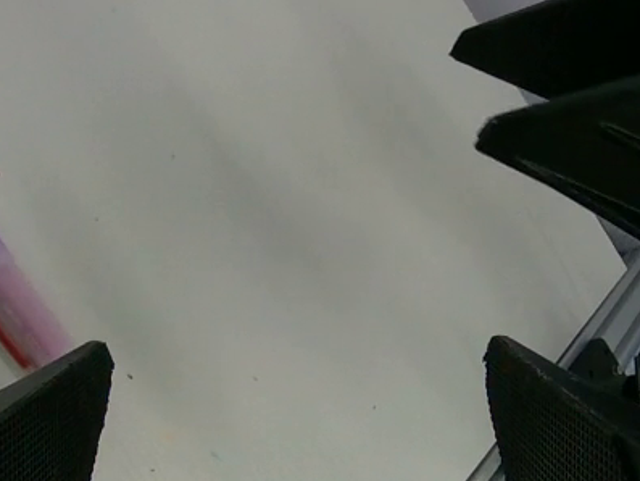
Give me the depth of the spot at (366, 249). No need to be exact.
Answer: The depth is 50 centimeters.
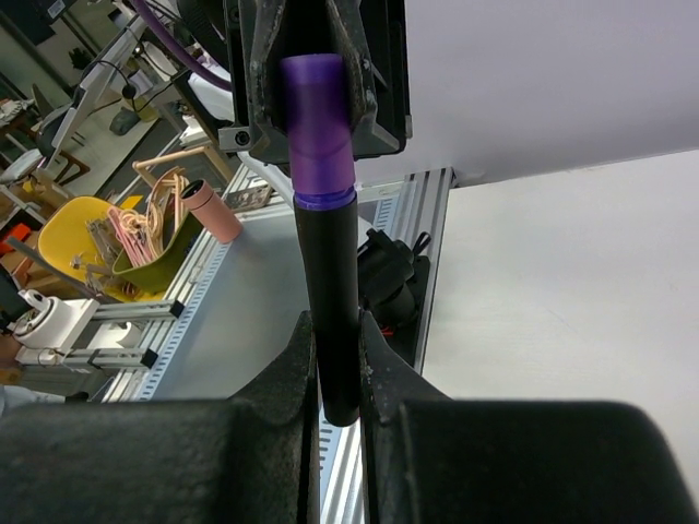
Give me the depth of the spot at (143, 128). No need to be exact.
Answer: The depth is 460 centimeters.
